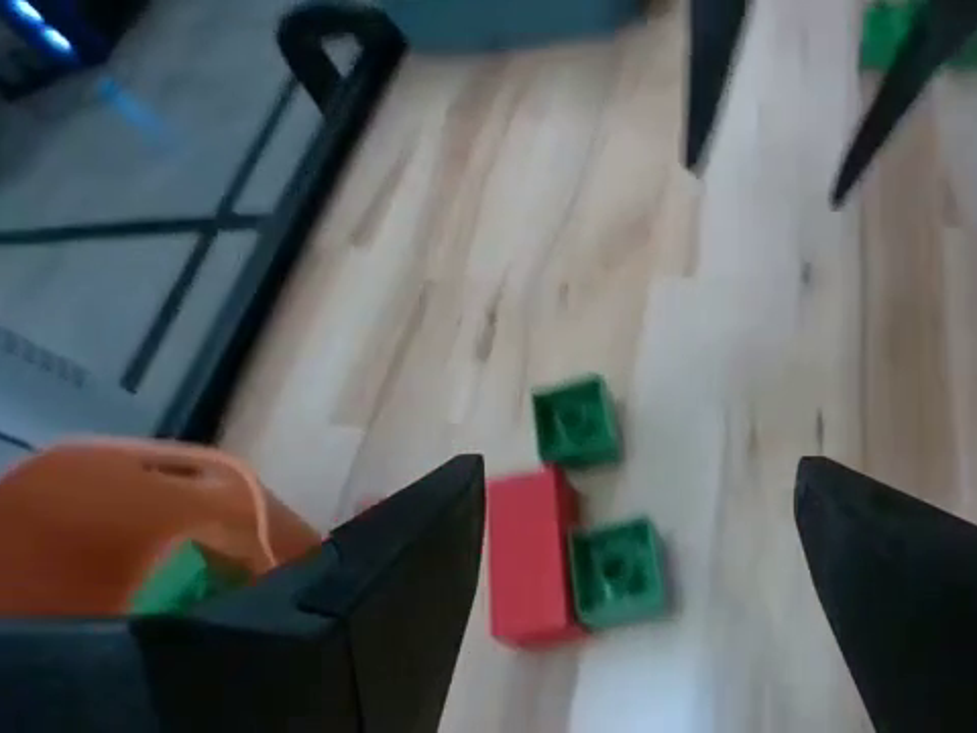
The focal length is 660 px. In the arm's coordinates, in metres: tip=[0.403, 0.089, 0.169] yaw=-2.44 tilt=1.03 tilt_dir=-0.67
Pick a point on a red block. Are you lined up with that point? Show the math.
Red block: at (530, 499)
Spot straight below the gripper: (756, 686)
Error right in the image ≈ -0.072 m
Error up in the image ≈ 0.063 m
Image right, in the arm's axes = (cos(yaw), sin(yaw)) = (cos(-2.44), sin(-2.44)) = (-0.764, -0.645)
Image up, in the arm's axes = (-sin(yaw), cos(yaw)) = (0.645, -0.764)
Move = error right · image right + error up · image up = -0.072 · (-0.764, -0.645) + 0.063 · (0.645, -0.764) = (0.096, -0.002) m
New position = tip + move = (0.403, 0.089) + (0.096, -0.002) = (0.499, 0.087) m
Distance to move = √(0.096² + (-0.002)²) = 0.096 m
Lined up (within 0.02 m)? 0.096 ≥ 0.02, so no
